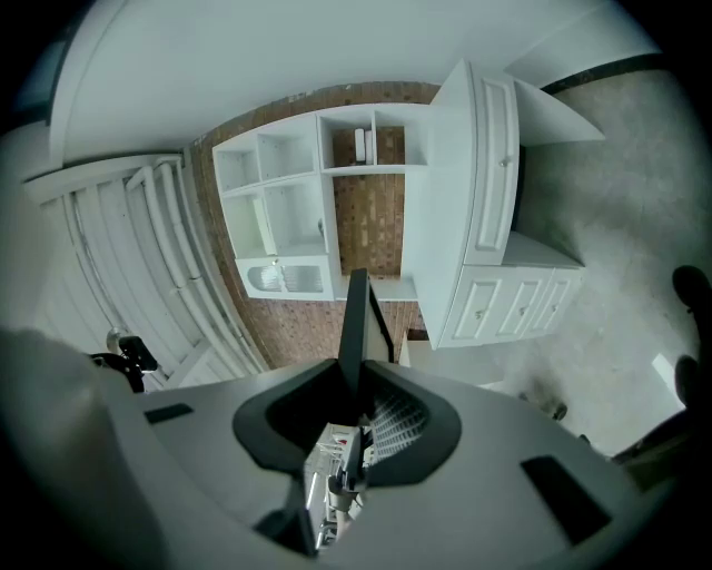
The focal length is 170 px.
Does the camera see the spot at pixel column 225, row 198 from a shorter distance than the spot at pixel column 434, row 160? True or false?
false
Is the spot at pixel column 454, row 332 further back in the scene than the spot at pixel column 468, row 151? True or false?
true
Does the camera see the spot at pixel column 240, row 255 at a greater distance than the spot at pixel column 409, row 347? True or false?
false
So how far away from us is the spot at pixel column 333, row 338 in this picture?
approx. 67.7 inches
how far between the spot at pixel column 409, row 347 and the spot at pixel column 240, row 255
approx. 58.9 inches
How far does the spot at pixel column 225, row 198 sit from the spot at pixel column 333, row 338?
approx. 60.8 inches
